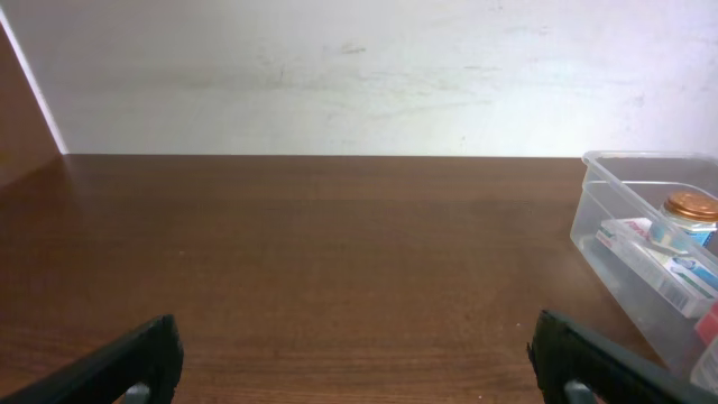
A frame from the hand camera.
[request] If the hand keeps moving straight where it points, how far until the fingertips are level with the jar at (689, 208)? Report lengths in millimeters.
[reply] 221 millimeters forward.
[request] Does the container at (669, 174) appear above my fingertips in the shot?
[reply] Yes.
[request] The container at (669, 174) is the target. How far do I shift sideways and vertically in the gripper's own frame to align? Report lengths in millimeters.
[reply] It's 328 millimeters to the right and 69 millimeters down in the gripper's frame.
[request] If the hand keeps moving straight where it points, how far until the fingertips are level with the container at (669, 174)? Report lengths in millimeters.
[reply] The container at (669, 174) is 287 millimeters ahead.
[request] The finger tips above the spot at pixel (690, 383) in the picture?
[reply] Yes.
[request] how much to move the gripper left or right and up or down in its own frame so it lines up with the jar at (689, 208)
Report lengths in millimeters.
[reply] To line the gripper up with the jar at (689, 208) in its own frame, it should move 299 millimeters to the right and 76 millimeters down.
